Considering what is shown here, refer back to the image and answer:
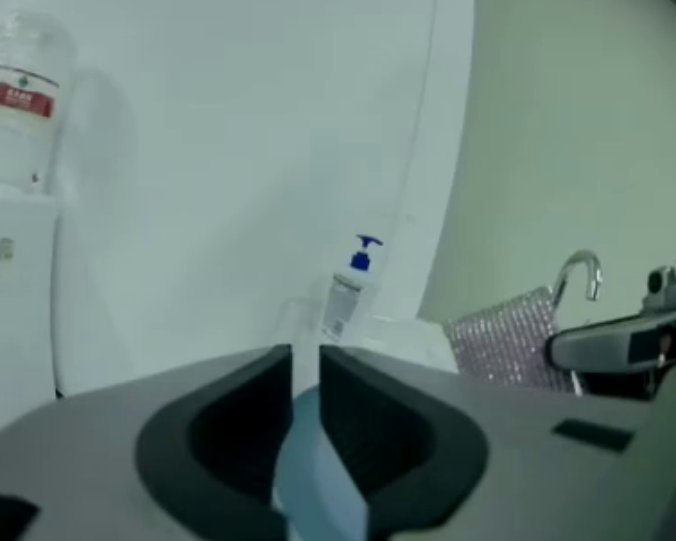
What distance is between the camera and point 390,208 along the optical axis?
52.0 cm

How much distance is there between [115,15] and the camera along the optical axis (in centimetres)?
43.2

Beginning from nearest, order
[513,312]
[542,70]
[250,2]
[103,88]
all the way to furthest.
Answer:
[513,312] < [250,2] < [103,88] < [542,70]

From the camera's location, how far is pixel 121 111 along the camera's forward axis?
0.50 metres

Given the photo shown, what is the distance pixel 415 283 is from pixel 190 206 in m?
0.51

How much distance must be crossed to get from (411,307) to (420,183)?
0.816ft

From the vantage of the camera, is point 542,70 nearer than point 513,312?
No

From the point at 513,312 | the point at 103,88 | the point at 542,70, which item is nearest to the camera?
the point at 513,312

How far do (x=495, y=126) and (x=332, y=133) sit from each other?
473mm

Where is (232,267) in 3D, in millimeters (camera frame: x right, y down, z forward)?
(-229, -1, 563)

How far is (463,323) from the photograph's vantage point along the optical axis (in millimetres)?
219

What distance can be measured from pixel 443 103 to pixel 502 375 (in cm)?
50.9

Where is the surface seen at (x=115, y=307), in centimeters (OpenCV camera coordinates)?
(-59.7, 12.7, 60.8)

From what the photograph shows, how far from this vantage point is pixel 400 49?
1.472ft

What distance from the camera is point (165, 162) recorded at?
20.59 inches

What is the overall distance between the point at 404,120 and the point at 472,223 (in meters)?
0.34

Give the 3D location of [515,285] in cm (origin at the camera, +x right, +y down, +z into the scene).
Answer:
(48.6, 5.7, 69.6)

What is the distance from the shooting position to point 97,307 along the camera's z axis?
2.014 feet

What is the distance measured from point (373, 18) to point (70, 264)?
3.492 ft

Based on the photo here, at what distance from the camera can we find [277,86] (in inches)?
18.80

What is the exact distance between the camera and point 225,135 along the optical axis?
504 millimetres

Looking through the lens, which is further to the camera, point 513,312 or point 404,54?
point 404,54

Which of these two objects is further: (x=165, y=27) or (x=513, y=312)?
(x=165, y=27)
